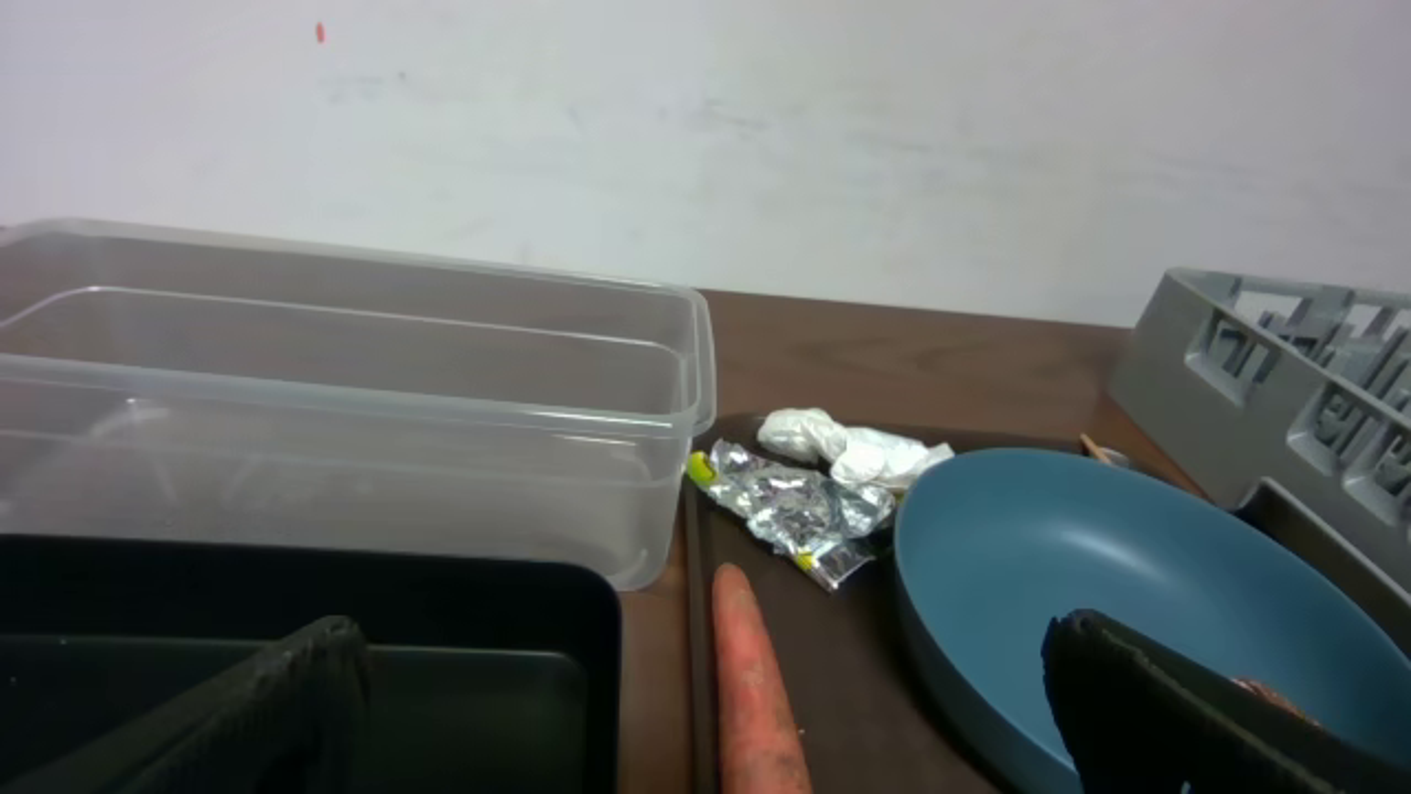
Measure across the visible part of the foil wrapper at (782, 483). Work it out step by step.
Physical size ~ 9.2 cm
Opposite edges: (725, 441), (870, 549)
Size in pixels = sqrt((870 - 725)**2 + (549 - 441)**2) = 181 px
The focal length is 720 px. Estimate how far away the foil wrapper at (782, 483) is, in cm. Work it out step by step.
Depth = focal length * physical size / size in pixels = 720 * 9.2 / 181 = 36.6 cm
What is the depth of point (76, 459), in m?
0.258
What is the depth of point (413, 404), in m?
0.245
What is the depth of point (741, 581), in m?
0.309
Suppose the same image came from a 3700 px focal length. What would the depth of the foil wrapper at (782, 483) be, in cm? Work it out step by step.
Depth = focal length * physical size / size in pixels = 3700 * 9.2 / 181 = 188.1 cm
